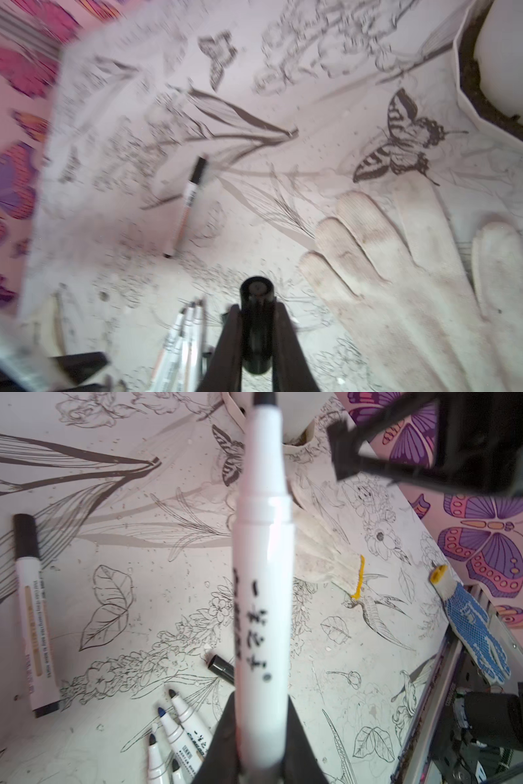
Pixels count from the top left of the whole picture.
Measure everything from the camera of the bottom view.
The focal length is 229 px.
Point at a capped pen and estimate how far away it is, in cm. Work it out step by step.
Pixel: (34, 616)
Opposite edges: (21, 513), (47, 713)
Size in pixels = √((47 - 21)² + (713 - 513)²) = 202 px
True size ≈ 13.7 cm
Depth = focal length · true size / size in pixels = 229 · 13.7 / 202 = 15.5 cm
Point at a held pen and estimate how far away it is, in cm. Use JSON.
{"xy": [262, 574], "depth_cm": 4.6}
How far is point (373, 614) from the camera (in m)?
0.334
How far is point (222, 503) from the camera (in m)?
0.275
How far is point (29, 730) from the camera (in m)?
0.148
